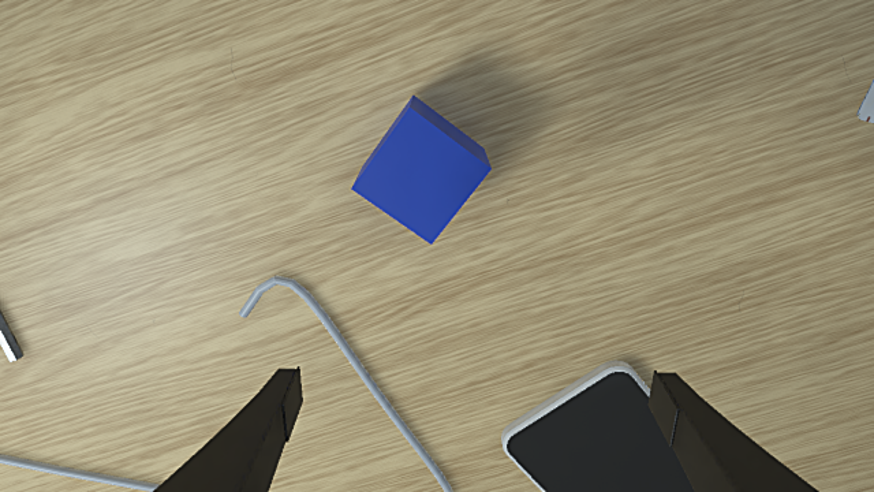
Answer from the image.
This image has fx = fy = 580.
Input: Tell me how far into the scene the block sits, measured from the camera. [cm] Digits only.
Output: 21
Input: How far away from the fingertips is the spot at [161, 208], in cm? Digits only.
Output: 17
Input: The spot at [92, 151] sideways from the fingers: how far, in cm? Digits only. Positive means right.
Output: -16
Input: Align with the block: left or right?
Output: left
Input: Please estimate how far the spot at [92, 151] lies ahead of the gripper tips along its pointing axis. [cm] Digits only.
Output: 10
